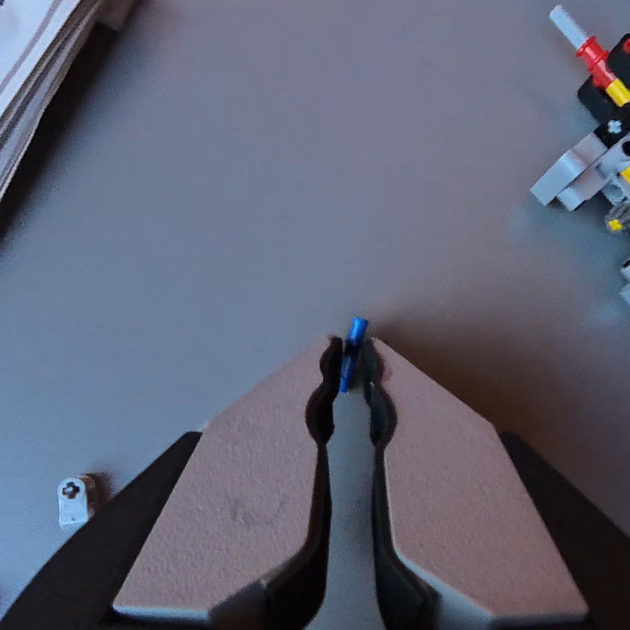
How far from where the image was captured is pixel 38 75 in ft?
0.542

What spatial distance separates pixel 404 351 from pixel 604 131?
0.096 m

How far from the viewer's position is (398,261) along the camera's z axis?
16.8 cm

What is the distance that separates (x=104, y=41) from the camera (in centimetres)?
18.6

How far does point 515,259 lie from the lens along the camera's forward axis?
0.169 metres

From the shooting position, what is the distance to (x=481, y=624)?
0.056 m

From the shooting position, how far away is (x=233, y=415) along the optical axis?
0.099 m

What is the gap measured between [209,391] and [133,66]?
11.3cm

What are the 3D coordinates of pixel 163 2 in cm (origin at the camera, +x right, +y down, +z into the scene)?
(-5.0, -10.4, 19.1)

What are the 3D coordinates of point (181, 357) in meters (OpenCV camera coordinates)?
(-0.041, 0.016, 0.157)

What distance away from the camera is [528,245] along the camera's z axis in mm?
170

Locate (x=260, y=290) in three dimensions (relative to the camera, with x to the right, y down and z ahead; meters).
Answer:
(-0.016, -0.006, 0.164)

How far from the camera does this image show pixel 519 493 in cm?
7.5

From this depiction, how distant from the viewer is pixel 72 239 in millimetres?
167
